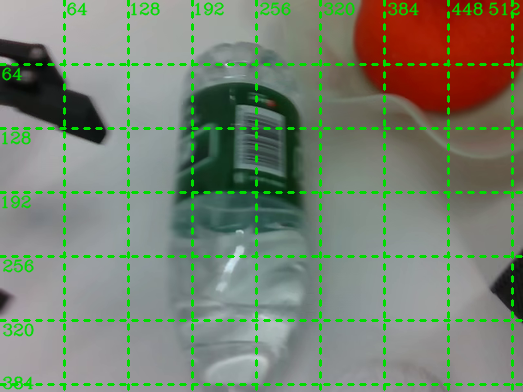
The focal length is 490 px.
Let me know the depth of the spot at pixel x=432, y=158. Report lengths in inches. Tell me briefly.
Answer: It's 10.2 inches away.
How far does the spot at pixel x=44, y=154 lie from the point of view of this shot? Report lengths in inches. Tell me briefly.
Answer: Estimated at 11.6 inches.
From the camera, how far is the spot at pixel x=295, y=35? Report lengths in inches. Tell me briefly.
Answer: Roughly 12.0 inches.
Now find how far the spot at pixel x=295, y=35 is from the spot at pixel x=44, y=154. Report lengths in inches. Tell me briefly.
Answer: My estimate is 6.5 inches.
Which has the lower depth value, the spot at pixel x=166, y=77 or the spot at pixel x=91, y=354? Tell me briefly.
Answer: The spot at pixel x=91, y=354 sits closer.
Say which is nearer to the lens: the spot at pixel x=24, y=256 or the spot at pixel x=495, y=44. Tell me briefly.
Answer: It's the spot at pixel x=495, y=44.
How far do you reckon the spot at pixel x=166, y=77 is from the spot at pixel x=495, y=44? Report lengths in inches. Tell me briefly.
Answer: They're about 7.3 inches apart.
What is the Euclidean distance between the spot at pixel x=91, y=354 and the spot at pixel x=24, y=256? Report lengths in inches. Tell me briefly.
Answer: About 2.7 inches, straight-line.
